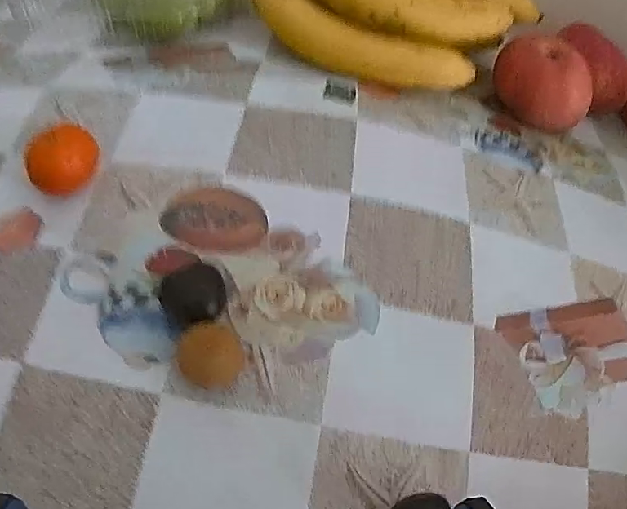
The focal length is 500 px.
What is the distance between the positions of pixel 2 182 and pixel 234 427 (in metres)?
0.193

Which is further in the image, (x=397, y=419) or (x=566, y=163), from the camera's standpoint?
(x=566, y=163)

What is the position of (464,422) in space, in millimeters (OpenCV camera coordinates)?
(67, 70, 202)

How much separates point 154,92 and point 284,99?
81 mm

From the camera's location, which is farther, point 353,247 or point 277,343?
point 353,247

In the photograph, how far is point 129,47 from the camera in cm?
33.2

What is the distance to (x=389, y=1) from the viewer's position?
0.973 ft

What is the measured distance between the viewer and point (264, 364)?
205mm

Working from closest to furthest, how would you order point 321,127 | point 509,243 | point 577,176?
point 509,243
point 321,127
point 577,176

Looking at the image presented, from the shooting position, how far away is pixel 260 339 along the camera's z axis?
0.211 metres

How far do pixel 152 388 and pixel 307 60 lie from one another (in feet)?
0.821

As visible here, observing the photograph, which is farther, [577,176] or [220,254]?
[577,176]

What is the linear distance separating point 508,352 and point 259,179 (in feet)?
0.499

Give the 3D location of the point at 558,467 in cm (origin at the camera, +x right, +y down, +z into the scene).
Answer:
(11.6, 9.0, 19.5)

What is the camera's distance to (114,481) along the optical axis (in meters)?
0.166

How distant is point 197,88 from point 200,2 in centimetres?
7.4

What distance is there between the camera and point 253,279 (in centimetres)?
22.8

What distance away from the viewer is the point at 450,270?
0.246 meters

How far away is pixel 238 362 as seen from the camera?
0.188m

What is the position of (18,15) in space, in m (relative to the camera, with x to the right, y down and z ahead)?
(-0.225, -0.210, 0.327)

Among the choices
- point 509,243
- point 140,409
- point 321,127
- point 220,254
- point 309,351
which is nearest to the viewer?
point 140,409

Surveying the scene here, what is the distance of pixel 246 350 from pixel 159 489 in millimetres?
69

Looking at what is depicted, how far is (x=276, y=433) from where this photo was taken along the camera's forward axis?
0.188m
